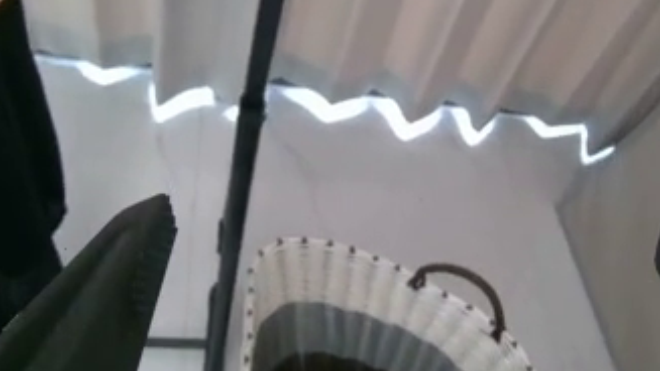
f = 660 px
[request] Please tell me the depth of pixel (503, 29) as seen from the camera. No need to be exact. Reply in plain English.
[reply] Relative to the camera, pixel (503, 29) sits at a depth of 1.5m.
[request] Depth of pixel (204, 33) from the viewer? No need to be exact. Reply in plain English.
[reply] Pixel (204, 33) has a depth from the camera of 1.4m.
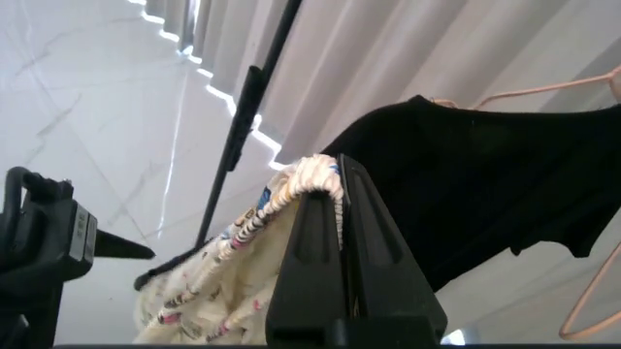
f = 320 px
[request] Please tell me the depth of pixel (379, 147) as seen from the camera. No need to be exact. Reply in plain English.
[reply] Relative to the camera, pixel (379, 147) sits at a depth of 0.4m.
[request] Depth of pixel (461, 36) from the viewer? No need to be exact. Reply in plain English.
[reply] Pixel (461, 36) has a depth from the camera of 0.8m.
